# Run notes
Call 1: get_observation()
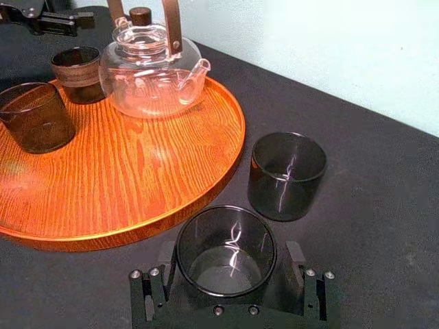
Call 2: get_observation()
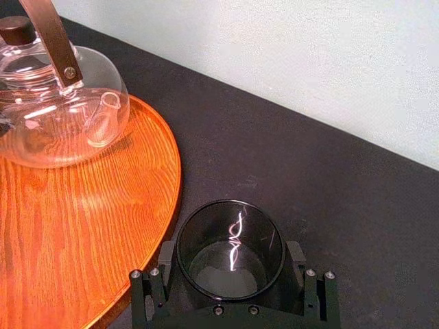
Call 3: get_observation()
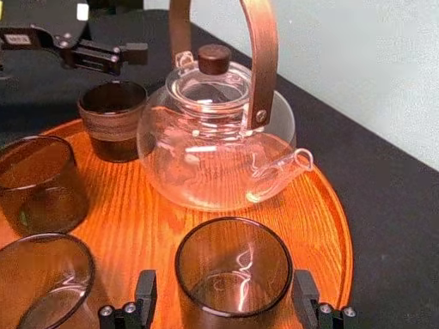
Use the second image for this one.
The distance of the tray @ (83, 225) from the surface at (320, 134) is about 0.270 meters.
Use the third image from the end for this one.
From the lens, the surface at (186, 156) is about 0.320 meters away.
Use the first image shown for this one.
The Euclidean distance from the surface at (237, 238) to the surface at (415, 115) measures 0.312 meters.
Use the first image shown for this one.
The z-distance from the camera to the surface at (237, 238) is 0.210 meters.
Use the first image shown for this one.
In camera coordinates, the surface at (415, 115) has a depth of 0.355 meters.
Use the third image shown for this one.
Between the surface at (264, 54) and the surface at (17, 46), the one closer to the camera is the surface at (264, 54).
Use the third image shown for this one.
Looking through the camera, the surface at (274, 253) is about 0.185 meters away.
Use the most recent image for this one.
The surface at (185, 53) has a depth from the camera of 0.320 meters.
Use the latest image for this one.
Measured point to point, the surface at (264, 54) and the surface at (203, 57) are 0.066 meters apart.
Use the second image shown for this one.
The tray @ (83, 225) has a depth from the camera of 0.236 meters.
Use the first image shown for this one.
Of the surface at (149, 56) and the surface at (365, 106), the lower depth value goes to the surface at (149, 56).
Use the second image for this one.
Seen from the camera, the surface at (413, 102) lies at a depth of 0.259 meters.
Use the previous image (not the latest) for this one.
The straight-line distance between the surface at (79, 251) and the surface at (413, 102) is 0.333 meters.
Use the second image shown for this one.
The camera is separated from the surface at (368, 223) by 0.242 meters.
